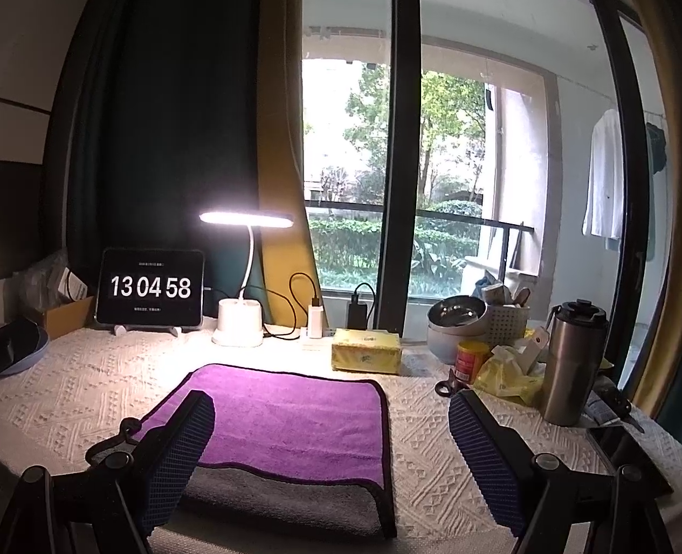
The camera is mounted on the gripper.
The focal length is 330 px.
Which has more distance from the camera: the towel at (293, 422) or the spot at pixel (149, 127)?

The spot at pixel (149, 127) lies farther out.

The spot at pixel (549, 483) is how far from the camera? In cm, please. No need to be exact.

Its depth is about 6 centimetres.

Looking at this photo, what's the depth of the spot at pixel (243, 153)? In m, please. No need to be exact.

0.65 metres from the camera.

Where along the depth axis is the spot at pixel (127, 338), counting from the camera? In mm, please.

The camera is 575 millimetres from the spot at pixel (127, 338).

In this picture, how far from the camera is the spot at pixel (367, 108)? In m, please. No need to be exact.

Looks like 1.64 metres.

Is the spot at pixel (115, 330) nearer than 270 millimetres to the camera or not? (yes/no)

No.

